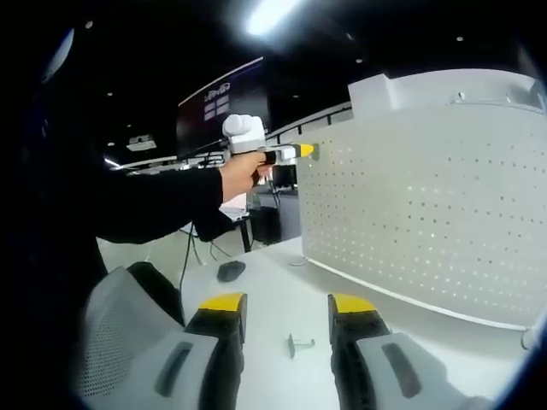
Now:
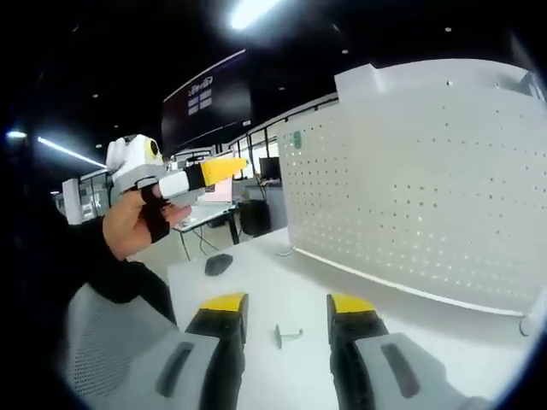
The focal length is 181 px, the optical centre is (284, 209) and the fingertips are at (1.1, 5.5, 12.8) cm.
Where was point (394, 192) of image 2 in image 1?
[407, 208]
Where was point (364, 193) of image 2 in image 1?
[378, 208]
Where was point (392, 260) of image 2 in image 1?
[404, 275]
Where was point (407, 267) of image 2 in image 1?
[417, 282]
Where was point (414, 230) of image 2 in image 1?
[427, 245]
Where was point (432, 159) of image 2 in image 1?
[444, 177]
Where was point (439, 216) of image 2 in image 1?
[451, 233]
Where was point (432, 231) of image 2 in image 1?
[443, 247]
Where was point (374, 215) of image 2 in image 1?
[388, 230]
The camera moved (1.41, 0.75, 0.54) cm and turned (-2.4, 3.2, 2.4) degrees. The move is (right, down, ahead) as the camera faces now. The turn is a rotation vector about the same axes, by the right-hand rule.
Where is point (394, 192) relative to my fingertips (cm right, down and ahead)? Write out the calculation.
In image 1: (407, 208)
Lens distortion: too large to triangulate
Depth by eye ≈ 27.0 cm
Right of the camera ≈ 18.9 cm
Down from the camera ≈ -2.9 cm
From the fingertips = (right, down, depth) - fingertips = (18.9, -2.9, 27.0) - (1.1, 5.5, 12.8) = (17.8, -8.4, 14.2) cm
Is that point where the fingertips would close? no
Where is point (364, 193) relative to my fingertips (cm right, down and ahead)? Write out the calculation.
In image 1: (378, 208)
Lens distortion: small
Without the rotation = (378, 208) rotated by (2.4, -3.2, -2.4) degrees = (365, 197)
Parallax in y = 197 - 193 = 4 px, too small to triangulate
Depth by eye ≈ 32.0 cm
Right of the camera ≈ 15.1 cm
Down from the camera ≈ -3.1 cm
From the fingertips = (right, down, depth) - fingertips = (15.1, -3.1, 32.0) - (1.1, 5.5, 12.8) = (14.0, -8.6, 19.2) cm
Is that point where the fingertips would close? no
